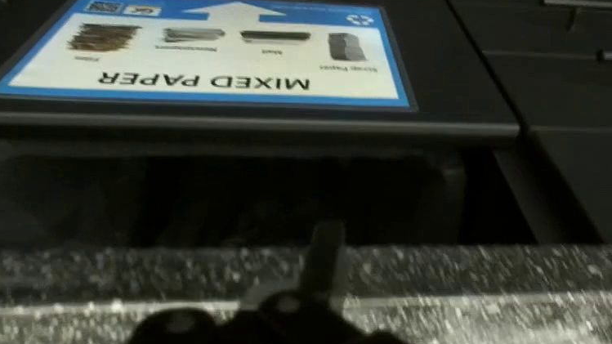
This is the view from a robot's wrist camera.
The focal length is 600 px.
Give me the direct distance from the surface at (x=289, y=23) to the surface at (x=372, y=295).
0.357 m

Give me the direct distance from the surface at (x=359, y=254) to the surface at (x=349, y=123).
0.154 m

Give me the direct distance from the surface at (x=576, y=329) to the surface at (x=577, y=187).
0.114 m

If you measured from the camera, would the surface at (x=349, y=123) or the surface at (x=359, y=254) be closer?
the surface at (x=359, y=254)

What distance is the surface at (x=372, y=295) from the camera at?
0.253 m

The surface at (x=576, y=329): more than 0.15 m from the lens or not? Return a boolean.
true

Answer this for the image: the surface at (x=435, y=46) closer to the camera than the surface at (x=577, y=187)? Return a boolean.
false

